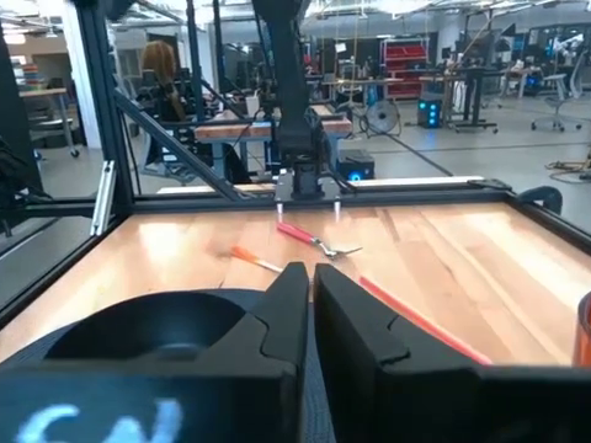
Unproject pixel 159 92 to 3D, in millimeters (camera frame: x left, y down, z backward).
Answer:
(730, -689, -2084)

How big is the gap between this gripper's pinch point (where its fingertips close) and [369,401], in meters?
0.04

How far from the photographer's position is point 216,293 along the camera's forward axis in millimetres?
498

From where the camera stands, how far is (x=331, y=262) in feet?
1.86

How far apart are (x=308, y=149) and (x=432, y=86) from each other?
4.79 meters

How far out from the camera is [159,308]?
36.7cm

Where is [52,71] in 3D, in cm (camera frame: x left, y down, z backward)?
(275.1, -169.3, -430.6)

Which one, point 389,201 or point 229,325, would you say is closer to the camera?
point 229,325

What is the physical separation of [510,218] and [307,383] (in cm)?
51.6

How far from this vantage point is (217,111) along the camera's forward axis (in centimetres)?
236.0

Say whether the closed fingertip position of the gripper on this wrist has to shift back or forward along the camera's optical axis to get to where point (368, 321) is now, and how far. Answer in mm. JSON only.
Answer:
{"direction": "back", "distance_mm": 39}

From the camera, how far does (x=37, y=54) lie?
4183 mm

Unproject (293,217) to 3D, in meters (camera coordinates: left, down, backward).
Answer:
(0.005, -0.008, -0.747)

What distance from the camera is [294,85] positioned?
0.64 m

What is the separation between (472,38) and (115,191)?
200.90 inches

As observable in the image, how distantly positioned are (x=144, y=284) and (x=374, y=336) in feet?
1.70

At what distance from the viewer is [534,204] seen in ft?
2.29

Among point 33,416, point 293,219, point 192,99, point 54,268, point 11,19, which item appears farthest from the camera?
point 11,19

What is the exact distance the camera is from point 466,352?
37.5 centimetres

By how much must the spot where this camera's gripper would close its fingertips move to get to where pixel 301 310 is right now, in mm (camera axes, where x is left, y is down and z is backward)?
(3, -1, 35)

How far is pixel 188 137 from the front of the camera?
2.08 m

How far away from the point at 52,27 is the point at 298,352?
5357mm

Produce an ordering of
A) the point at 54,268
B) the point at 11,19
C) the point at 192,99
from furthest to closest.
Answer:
the point at 11,19, the point at 192,99, the point at 54,268

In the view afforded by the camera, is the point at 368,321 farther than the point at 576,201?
No

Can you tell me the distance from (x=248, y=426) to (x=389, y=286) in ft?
1.59

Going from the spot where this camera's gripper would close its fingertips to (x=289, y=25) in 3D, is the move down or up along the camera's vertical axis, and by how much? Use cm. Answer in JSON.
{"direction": "up", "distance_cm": 31.2}

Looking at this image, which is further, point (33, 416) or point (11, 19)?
point (11, 19)
